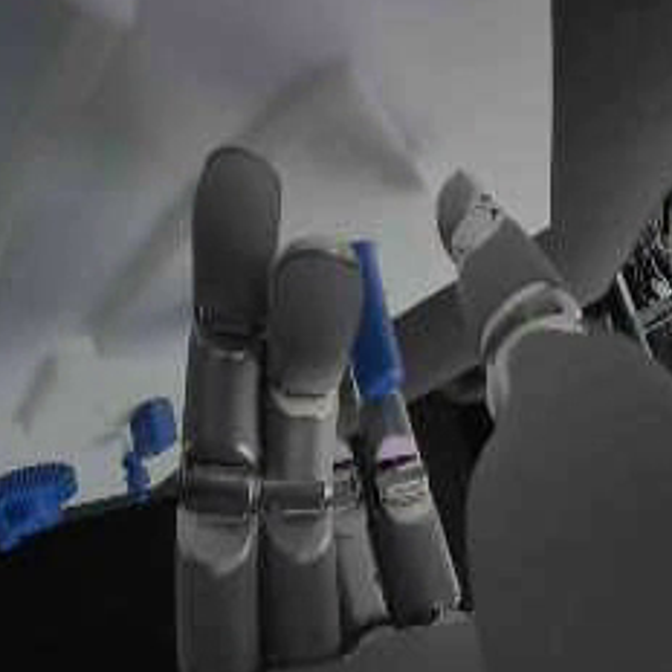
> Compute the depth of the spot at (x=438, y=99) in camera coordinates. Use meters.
0.102 meters
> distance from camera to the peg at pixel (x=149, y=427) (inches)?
7.0 inches
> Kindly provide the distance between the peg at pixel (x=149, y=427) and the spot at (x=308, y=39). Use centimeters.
15.3 centimeters
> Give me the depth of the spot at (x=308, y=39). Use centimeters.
7.7 centimeters
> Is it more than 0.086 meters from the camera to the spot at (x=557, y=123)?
Yes
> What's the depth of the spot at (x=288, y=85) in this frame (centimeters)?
8.5 centimeters
